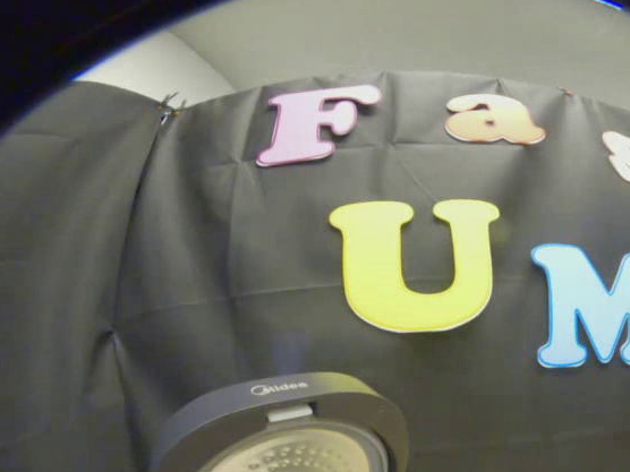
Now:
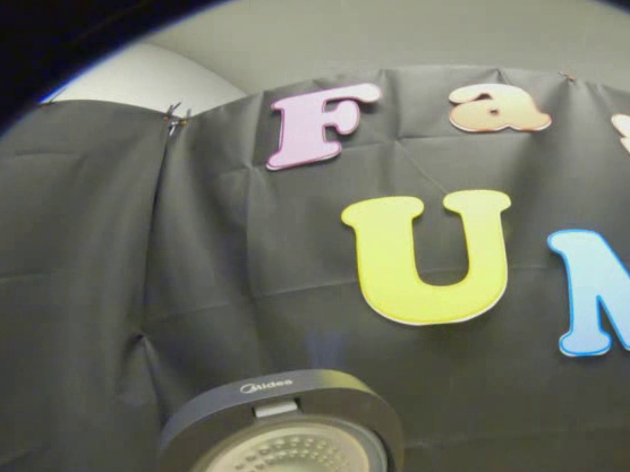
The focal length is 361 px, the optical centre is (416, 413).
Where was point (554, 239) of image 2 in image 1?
[538, 252]
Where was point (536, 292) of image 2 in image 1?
[517, 303]
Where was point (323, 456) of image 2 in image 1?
[327, 464]
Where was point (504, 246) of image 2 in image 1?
[490, 256]
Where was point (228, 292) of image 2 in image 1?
[205, 290]
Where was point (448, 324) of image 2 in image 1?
[430, 332]
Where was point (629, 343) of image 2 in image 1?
[604, 356]
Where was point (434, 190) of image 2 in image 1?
[424, 197]
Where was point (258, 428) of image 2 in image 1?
[268, 433]
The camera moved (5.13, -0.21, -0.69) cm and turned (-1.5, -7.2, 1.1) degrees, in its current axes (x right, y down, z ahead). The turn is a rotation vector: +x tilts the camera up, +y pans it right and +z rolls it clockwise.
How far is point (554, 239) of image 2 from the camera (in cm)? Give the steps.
In image 1: (538, 252)
Lens distortion: too large to triangulate
Estimated depth ≈ 67.1 cm
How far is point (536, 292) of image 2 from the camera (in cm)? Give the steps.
In image 1: (517, 303)
Lens distortion: too large to triangulate
Estimated depth ≈ 70.5 cm
